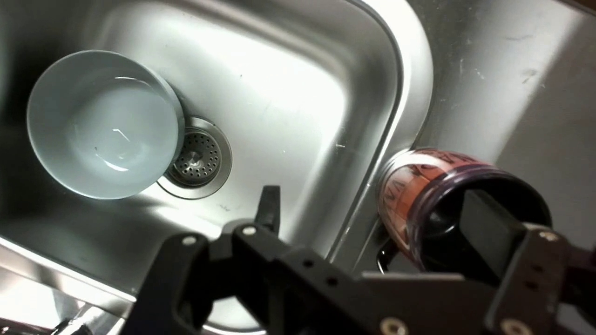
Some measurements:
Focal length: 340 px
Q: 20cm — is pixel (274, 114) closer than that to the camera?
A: no
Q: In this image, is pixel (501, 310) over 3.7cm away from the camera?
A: yes
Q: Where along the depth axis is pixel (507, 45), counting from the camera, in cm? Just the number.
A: 31.1
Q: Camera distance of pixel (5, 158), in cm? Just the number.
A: 40.7
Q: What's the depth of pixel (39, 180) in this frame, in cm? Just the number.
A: 43.7
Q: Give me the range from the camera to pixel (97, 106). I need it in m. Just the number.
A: 0.465
